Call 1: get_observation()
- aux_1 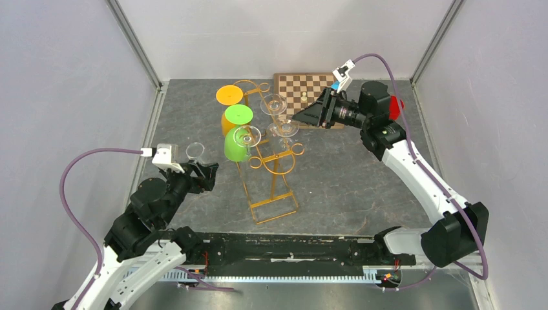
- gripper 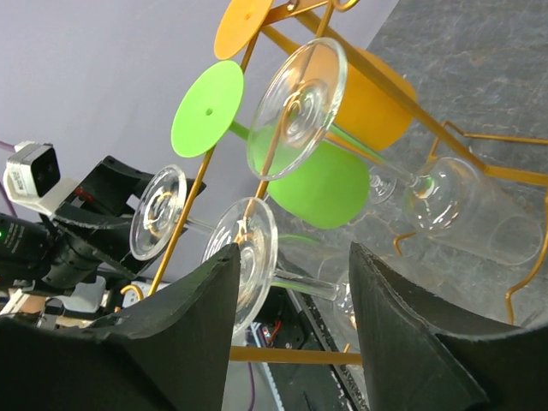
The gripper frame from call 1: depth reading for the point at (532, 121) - 0.410 m
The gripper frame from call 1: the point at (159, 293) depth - 0.093 m
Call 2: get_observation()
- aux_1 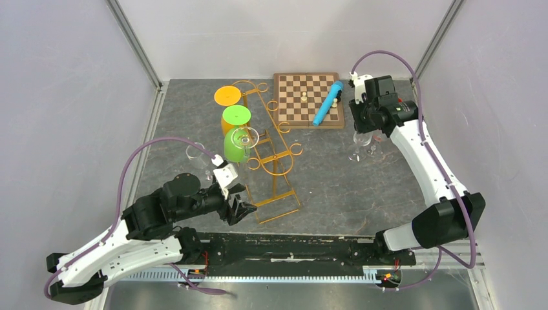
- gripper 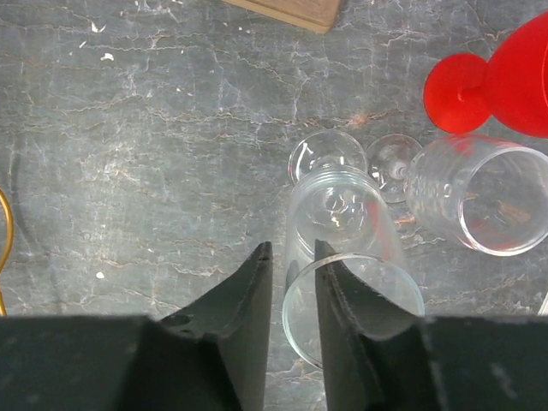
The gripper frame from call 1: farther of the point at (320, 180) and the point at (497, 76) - the point at (497, 76)
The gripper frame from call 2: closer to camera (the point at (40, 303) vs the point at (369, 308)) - the point at (369, 308)
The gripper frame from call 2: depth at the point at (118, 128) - 0.345 m
